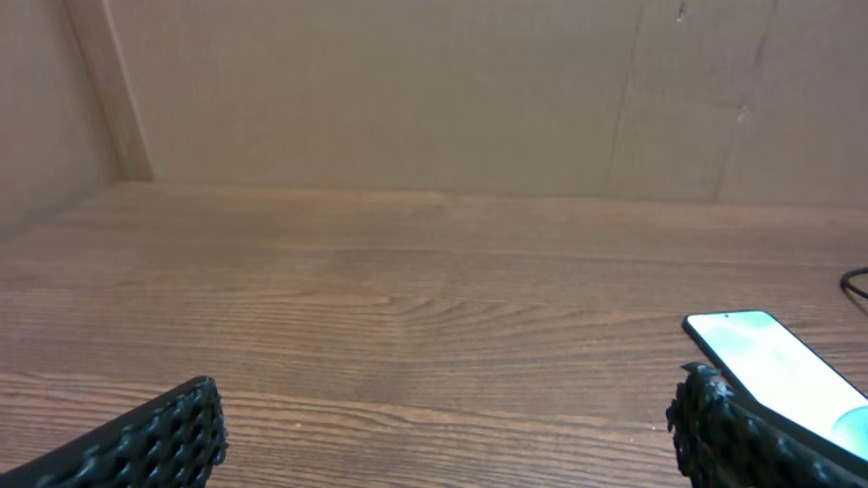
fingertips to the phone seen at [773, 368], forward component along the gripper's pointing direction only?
Moving straight along its axis, the tool tip reaches the level of the phone seen at [773, 368] after 0.176 m.
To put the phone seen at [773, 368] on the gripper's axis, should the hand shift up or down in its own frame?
In the gripper's frame, the vertical direction toward the phone seen at [773, 368] is down.
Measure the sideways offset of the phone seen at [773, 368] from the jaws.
Relative to the jaws, the side-to-side position of the phone seen at [773, 368] is 0.247 m to the right.
